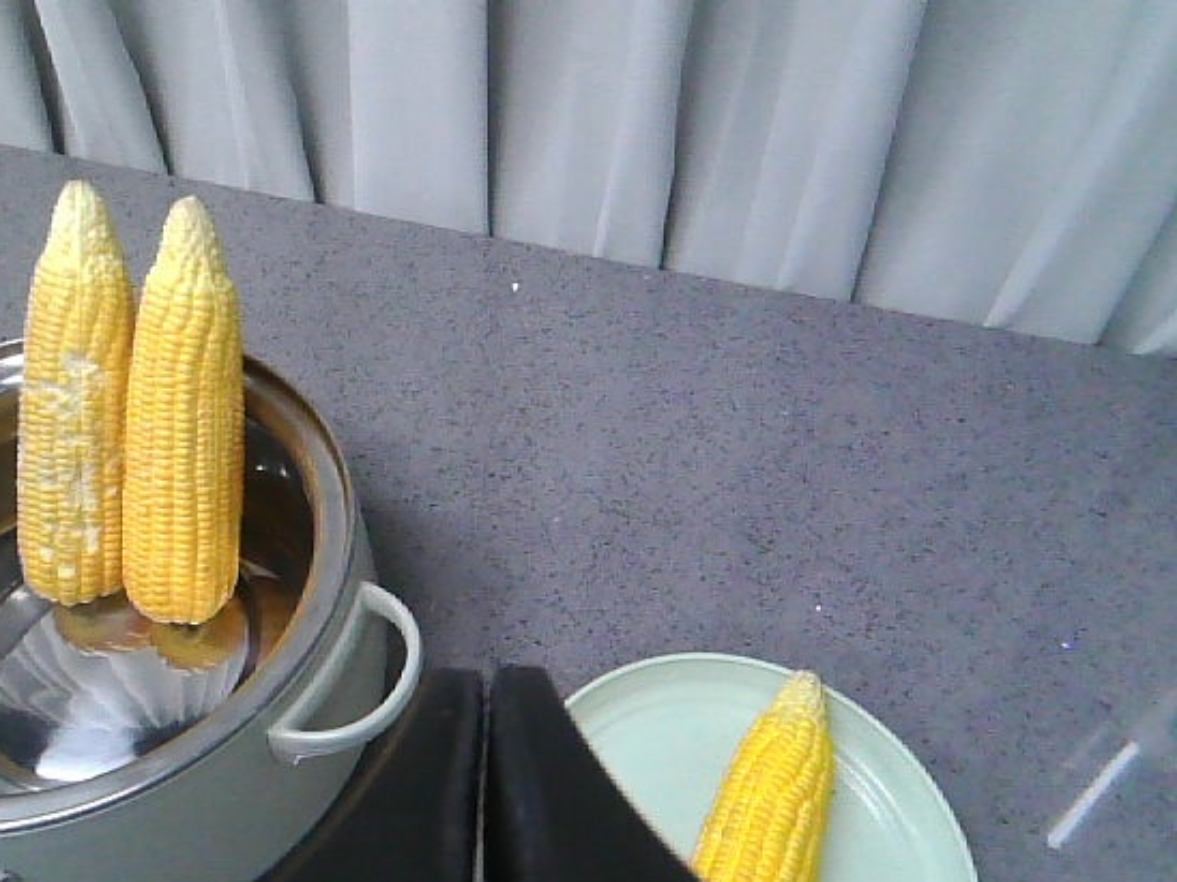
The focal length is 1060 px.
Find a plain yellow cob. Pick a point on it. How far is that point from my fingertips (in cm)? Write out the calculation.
Where the fingertips would meet: pixel (486, 746), depth ≈ 12.0 cm
Plain yellow cob: pixel (759, 848), depth ≈ 41.5 cm
Forward = object depth − fingertip depth = 41.5 − 12.0 = 29.5 cm
Right of the fingertips ≈ 10.6 cm
Down from the fingertips ≈ 11.3 cm
Total distance = √(forward² + right² + down²) = √(29.5² + 10.6² + 11.3²) = 33.3 cm
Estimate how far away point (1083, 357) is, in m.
0.663
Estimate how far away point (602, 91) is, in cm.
65.7
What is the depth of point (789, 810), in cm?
42.3
